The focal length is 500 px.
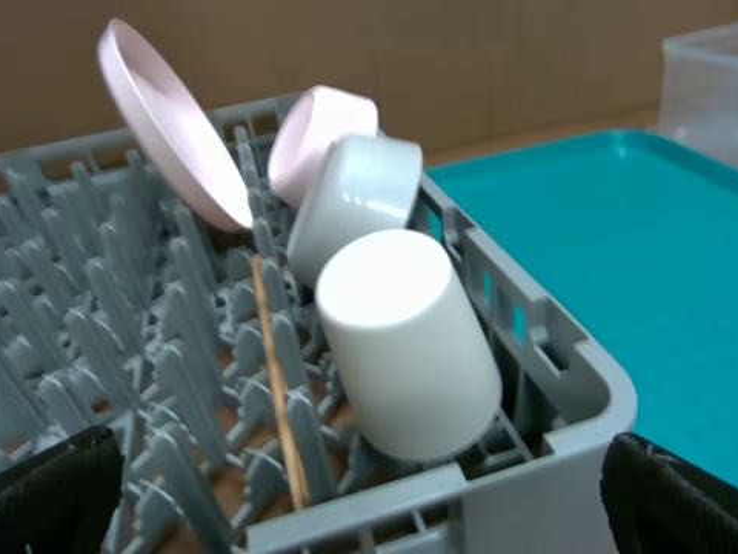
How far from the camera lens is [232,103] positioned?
21.15 inches

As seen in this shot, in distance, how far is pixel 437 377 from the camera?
0.200 metres

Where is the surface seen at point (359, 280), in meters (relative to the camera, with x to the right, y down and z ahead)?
(-0.004, 0.002, 0.201)

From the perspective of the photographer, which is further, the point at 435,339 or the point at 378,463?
the point at 378,463

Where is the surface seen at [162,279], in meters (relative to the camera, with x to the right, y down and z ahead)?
(-0.180, 0.002, 0.433)

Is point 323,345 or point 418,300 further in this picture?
point 323,345

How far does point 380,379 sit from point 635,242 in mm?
306

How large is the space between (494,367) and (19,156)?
0.516m

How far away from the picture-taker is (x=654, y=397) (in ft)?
0.926

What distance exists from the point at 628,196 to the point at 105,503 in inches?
19.43

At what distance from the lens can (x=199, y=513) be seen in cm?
20.7

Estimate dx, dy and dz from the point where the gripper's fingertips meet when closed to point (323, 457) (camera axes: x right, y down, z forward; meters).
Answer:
(-0.017, 0.042, 0.115)

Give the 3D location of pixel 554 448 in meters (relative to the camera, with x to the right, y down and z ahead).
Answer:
(0.057, 0.053, 0.154)

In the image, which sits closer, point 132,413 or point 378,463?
point 378,463

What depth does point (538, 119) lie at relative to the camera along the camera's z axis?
646mm

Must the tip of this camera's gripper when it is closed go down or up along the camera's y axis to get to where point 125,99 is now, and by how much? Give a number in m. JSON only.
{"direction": "up", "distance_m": 0.150}

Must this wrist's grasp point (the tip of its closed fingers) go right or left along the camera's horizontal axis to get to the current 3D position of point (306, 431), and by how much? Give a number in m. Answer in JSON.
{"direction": "left", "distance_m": 0.023}

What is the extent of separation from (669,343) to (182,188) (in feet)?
1.104

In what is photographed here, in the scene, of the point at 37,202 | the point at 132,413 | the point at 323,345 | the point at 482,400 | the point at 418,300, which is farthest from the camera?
the point at 37,202

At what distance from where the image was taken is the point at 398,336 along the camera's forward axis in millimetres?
186

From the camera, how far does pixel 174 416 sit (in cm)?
27.8

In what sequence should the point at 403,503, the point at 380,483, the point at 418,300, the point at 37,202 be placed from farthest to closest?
the point at 37,202 > the point at 380,483 > the point at 418,300 > the point at 403,503

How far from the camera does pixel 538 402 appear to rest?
0.782 feet

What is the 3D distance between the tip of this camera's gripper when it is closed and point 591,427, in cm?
9.8

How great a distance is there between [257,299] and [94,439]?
0.282m

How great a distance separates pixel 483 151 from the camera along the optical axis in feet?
1.992

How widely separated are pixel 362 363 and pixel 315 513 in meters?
0.063
